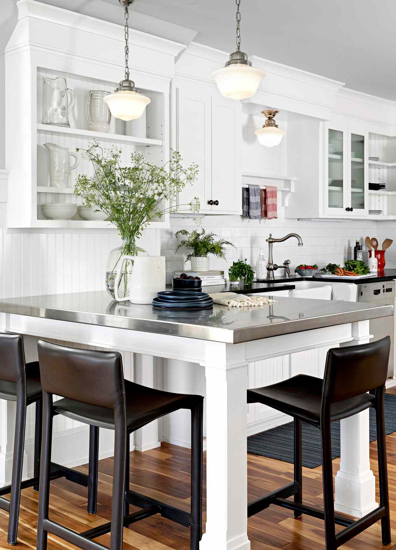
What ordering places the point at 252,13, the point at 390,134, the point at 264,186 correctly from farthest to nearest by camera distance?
the point at 390,134
the point at 264,186
the point at 252,13

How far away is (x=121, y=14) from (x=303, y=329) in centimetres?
217

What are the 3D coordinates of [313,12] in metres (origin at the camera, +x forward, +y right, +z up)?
(3.64, 0.70, 1.59)

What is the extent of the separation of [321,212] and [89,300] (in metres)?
3.00

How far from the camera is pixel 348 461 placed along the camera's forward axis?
9.05ft

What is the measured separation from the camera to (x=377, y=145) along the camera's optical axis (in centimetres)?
654

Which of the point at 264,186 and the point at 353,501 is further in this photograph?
the point at 264,186

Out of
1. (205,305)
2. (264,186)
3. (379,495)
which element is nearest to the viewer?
(205,305)

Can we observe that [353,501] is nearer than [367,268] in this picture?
Yes

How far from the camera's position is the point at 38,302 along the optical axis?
2.90 m

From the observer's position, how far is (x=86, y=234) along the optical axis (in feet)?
11.4

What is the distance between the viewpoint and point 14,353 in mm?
2486

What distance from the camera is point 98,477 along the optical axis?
329 centimetres

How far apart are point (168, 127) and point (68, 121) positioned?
0.69 m

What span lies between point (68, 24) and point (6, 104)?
54 centimetres

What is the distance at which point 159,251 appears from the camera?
382 centimetres

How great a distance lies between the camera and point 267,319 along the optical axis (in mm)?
2227

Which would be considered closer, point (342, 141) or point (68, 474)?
point (68, 474)

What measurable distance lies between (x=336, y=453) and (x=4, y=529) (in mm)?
1965

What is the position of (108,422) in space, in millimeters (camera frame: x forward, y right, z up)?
(2117, -318, -520)

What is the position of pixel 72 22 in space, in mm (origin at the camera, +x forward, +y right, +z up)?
(3191, -670, 1344)

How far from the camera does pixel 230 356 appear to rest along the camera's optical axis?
207cm

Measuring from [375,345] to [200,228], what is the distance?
8.77 ft
